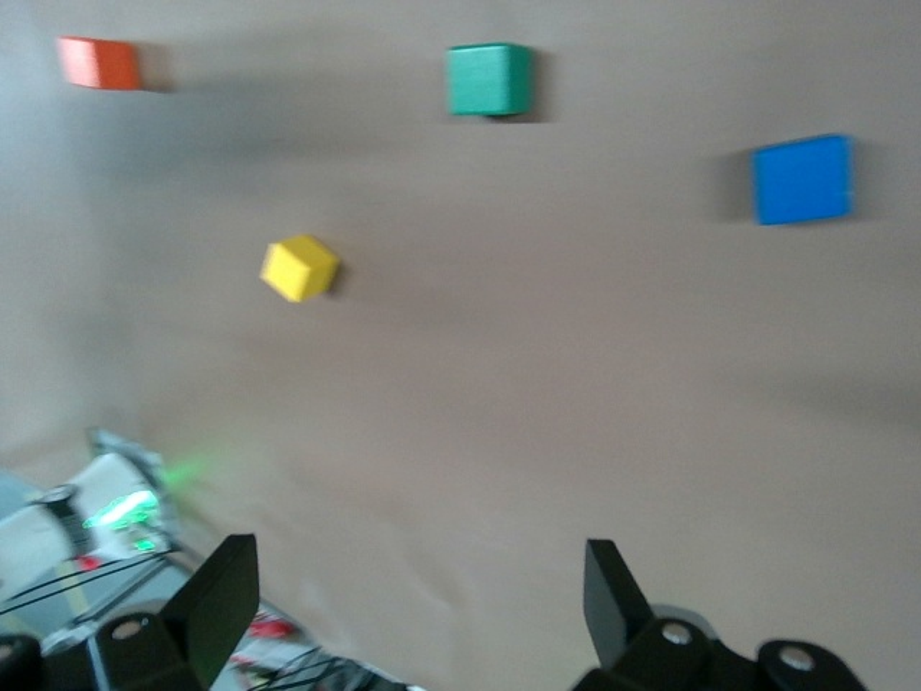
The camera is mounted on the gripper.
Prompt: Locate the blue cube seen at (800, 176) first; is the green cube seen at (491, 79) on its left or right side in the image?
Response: left

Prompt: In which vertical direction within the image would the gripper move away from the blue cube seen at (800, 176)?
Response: down

